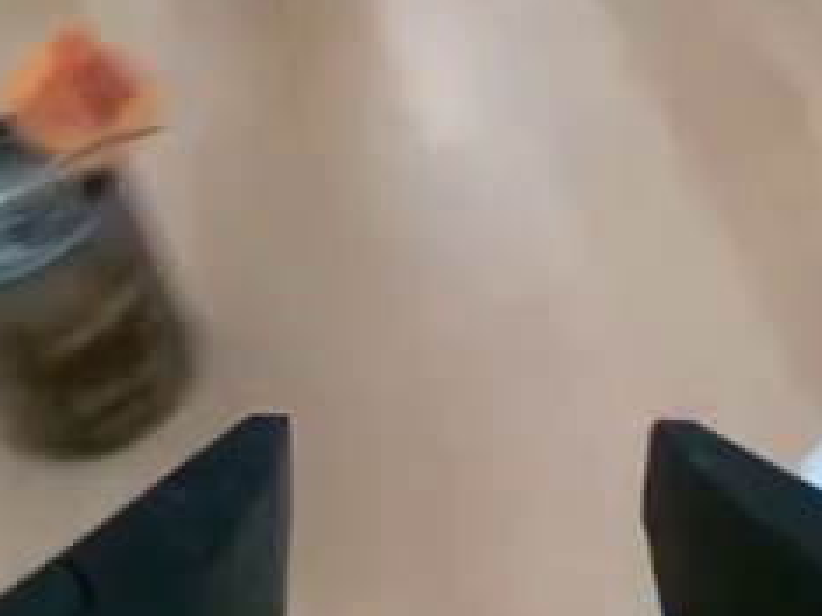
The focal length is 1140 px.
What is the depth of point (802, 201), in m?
0.41
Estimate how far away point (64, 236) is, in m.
0.32
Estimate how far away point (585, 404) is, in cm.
36.7
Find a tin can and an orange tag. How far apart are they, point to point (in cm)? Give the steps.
Tin can: pixel (19, 250), depth ≈ 32.3 cm
Orange tag: pixel (75, 92), depth ≈ 34.9 cm
Offset in the image plane ≈ 5.0 cm
Depth offset = 34.9 − 32.3 = 2.6 cm
Total distance = √(offset in the image plane² + depth offset²) = √(5.0² + 2.6²) = 5.6 cm
